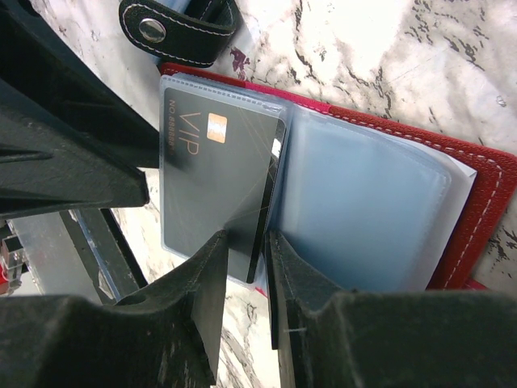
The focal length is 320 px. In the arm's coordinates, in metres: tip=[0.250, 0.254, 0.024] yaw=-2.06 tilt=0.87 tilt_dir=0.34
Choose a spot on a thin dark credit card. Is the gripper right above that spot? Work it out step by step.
Thin dark credit card: pixel (220, 163)
Going straight down, the gripper lands at: (248, 237)
Gap right in the image: about -0.007 m
Gap up in the image: about 0.037 m
Image right, in the arm's axes = (cos(yaw), sin(yaw)) = (cos(-2.06), sin(-2.06)) = (-0.470, -0.883)
Image up, in the arm's axes = (-sin(yaw), cos(yaw)) = (0.883, -0.470)
Move = gap right * image right + gap up * image up = -0.007 * (-0.470, -0.883) + 0.037 * (0.883, -0.470) = (0.036, -0.011) m
Target = tip + move = (0.250, 0.254) + (0.036, -0.011) = (0.286, 0.243) m
Length of the move = sqrt(0.036^2 + (-0.011)^2) = 0.038 m
Lined up (within 0.02 m)? 0.038 >= 0.02, so no
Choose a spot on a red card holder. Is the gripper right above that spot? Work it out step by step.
Red card holder: pixel (496, 166)
Going straight down, the gripper lands at: (248, 237)
Gap right in the image: about 0.088 m
Gap up in the image: about 0.046 m
Image right, in the arm's axes = (cos(yaw), sin(yaw)) = (cos(-2.06), sin(-2.06)) = (-0.470, -0.883)
Image up, in the arm's axes = (-sin(yaw), cos(yaw)) = (0.883, -0.470)
Move = gap right * image right + gap up * image up = 0.088 * (-0.470, -0.883) + 0.046 * (0.883, -0.470) = (-0.001, -0.099) m
Target = tip + move = (0.250, 0.254) + (-0.001, -0.099) = (0.249, 0.155) m
Length of the move = sqrt((-0.001)^2 + (-0.099)^2) = 0.099 m
Lined up (within 0.02 m)? 0.099 >= 0.02, so no
